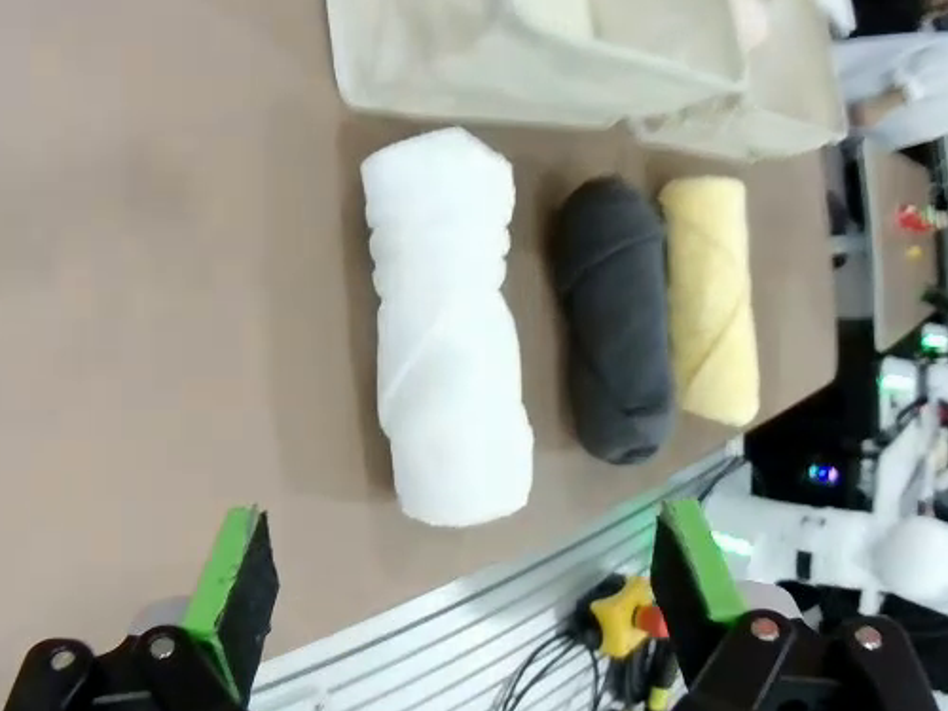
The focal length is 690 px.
<question>Before I do anything, I need to know how wide the white towel is. A rough figure will do. Answer in a sentence.</question>
<answer>The physical width of the white towel comes out to 8 cm.</answer>
<question>How long is the white towel in actual size? A rough figure will do. Answer in a sentence.</question>
<answer>The length of the white towel is about 21 cm.</answer>
<question>Depth of the white towel from the viewer? A rough figure will do. Answer in a sentence.</question>
<answer>The camera is separated from the white towel by 36 cm.</answer>
